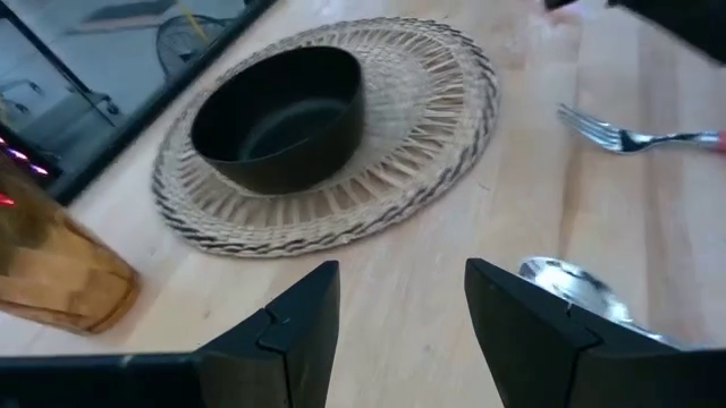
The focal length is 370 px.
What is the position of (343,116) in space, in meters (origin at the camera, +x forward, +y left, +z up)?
(0.278, 0.017, 0.070)

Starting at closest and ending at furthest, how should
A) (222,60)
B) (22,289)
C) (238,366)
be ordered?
(238,366)
(22,289)
(222,60)

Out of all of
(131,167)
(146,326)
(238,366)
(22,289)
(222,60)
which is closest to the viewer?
(238,366)

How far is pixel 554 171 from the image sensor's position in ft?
0.897

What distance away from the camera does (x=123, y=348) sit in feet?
0.893

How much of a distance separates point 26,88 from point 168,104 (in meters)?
3.797

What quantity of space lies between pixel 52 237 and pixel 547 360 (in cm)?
30.2

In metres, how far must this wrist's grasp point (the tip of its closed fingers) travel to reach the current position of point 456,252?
0.152

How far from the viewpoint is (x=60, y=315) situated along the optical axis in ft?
0.857

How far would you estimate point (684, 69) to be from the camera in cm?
30.3

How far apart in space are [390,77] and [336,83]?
0.070 meters

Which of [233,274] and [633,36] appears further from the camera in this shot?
[633,36]

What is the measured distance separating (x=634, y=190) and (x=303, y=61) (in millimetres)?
302

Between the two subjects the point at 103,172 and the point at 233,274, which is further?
the point at 103,172

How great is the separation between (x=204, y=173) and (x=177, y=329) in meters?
0.167

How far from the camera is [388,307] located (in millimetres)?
240

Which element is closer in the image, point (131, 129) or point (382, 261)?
point (382, 261)

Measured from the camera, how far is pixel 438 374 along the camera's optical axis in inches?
8.17

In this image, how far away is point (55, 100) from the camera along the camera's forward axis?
10.037 feet

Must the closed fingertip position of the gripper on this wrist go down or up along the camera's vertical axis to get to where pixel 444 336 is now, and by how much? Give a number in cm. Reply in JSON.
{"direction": "down", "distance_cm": 5.8}

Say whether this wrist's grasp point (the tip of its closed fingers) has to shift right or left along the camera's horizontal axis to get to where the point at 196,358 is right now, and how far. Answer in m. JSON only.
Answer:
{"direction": "left", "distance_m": 0.027}

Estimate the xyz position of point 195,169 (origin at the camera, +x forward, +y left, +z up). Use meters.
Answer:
(0.386, 0.180, 0.041)

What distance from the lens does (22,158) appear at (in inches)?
81.82

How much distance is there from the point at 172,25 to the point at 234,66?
1445 millimetres

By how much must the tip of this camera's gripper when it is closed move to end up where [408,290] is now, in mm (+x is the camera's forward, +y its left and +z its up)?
(134, -18, -35)

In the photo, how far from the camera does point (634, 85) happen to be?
30.6cm

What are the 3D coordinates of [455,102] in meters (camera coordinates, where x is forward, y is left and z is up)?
(0.343, -0.084, 0.099)
